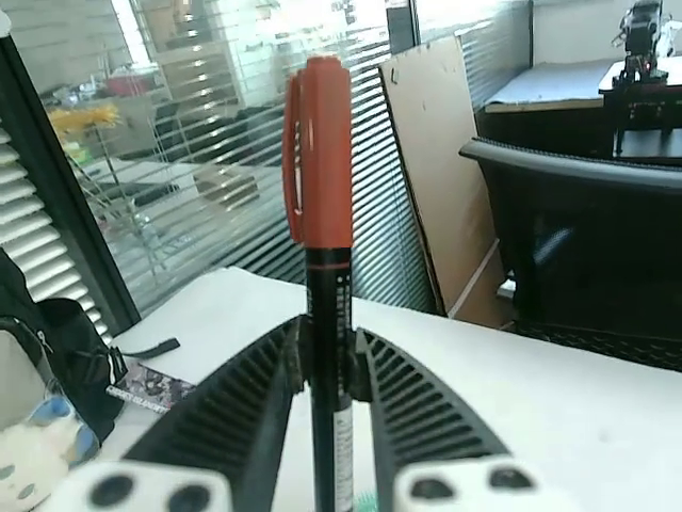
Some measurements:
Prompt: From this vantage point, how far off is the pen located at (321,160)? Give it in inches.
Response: 4.5 inches.

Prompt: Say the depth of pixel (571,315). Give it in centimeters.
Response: 68.5 centimeters.

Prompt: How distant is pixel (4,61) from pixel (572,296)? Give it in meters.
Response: 0.776 meters.

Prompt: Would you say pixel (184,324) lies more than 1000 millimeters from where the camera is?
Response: No.

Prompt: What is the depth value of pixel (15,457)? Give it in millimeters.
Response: 434 millimeters.

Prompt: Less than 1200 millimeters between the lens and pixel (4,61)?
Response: Yes.

